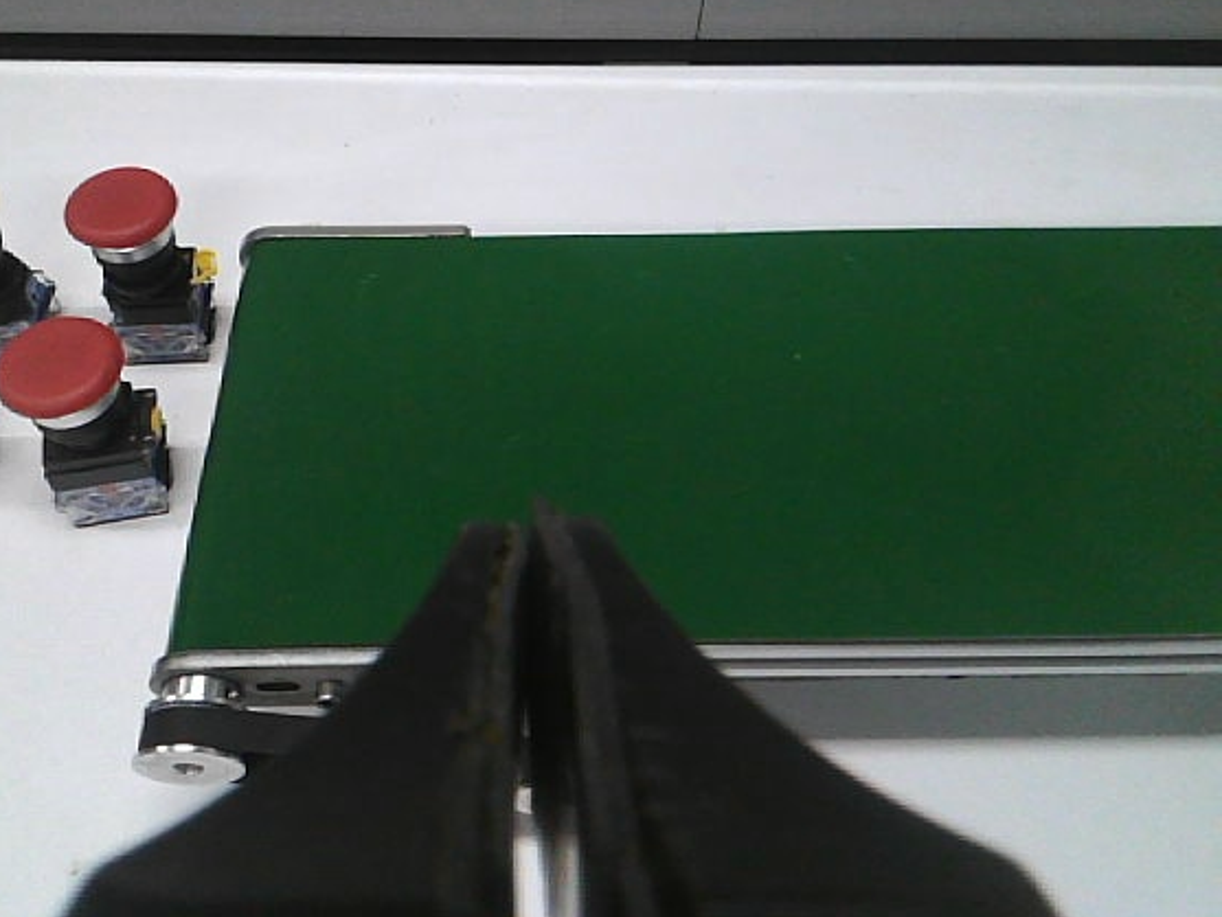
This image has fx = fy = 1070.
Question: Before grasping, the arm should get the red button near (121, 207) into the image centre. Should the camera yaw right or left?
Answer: left

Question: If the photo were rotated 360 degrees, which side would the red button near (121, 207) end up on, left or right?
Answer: left

